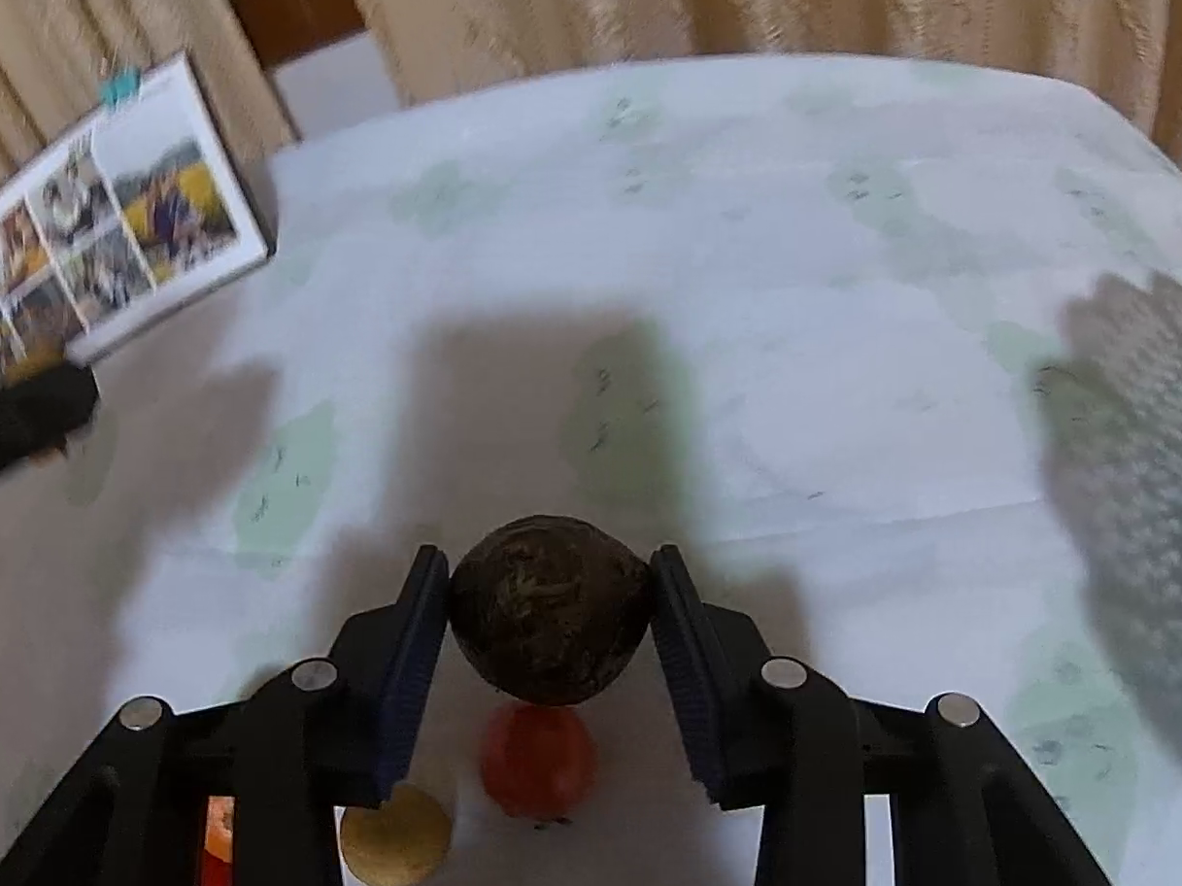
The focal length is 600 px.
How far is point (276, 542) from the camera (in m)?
0.186
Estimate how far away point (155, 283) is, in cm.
31.4
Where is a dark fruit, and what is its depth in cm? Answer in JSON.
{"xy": [552, 602], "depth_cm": 10.5}
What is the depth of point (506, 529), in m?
0.122
